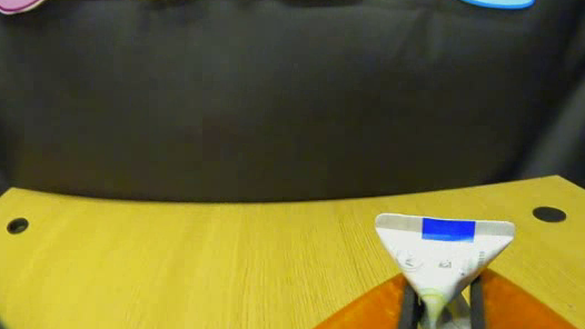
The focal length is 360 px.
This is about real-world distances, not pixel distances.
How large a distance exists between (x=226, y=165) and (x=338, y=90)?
203mm

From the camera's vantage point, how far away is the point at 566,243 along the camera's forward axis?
1.110 feet

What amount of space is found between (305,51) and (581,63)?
0.509 meters

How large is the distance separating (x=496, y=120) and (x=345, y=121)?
25.4 centimetres

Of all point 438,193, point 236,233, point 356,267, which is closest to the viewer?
point 356,267

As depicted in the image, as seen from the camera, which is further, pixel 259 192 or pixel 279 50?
pixel 259 192

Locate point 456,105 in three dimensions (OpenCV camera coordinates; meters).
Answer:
(0.246, -0.103, 0.489)

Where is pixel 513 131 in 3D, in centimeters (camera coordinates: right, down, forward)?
(37.0, -6.0, 51.5)

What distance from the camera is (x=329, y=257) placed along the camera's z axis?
0.398 metres

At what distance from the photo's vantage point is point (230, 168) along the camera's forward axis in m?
0.525

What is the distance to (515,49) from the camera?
0.451 m

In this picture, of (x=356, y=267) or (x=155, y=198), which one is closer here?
(x=356, y=267)

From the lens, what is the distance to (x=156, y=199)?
0.548 meters

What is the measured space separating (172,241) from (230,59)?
0.271 meters

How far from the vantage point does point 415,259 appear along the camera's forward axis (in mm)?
121

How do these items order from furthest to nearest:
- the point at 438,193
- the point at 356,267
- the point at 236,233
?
the point at 438,193 > the point at 236,233 > the point at 356,267

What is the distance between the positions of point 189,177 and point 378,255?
301 millimetres

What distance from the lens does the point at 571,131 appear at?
517 mm

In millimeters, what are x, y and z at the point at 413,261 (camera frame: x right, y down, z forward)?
(41, 41, 121)

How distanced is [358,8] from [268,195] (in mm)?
330

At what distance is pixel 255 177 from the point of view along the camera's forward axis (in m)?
0.532

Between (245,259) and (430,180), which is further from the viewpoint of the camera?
(430,180)

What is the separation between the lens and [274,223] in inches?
18.99
